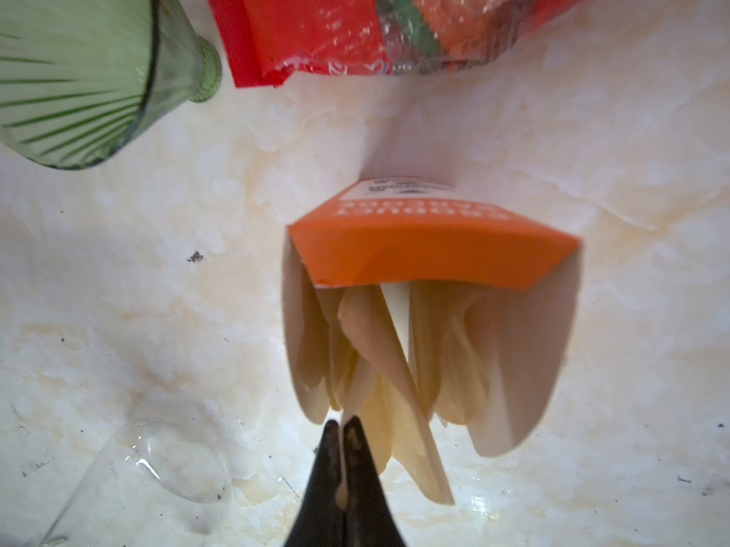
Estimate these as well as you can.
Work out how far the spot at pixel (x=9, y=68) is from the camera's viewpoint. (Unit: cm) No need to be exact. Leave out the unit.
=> 11
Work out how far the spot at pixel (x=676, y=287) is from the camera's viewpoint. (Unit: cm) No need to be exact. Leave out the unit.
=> 16
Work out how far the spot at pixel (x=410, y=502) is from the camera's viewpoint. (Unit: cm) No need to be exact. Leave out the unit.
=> 24
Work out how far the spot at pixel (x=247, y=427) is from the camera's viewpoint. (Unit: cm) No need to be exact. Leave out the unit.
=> 24
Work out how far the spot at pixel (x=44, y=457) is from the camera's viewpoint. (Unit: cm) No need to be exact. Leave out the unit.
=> 31
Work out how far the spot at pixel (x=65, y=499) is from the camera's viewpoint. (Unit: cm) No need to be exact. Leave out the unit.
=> 32
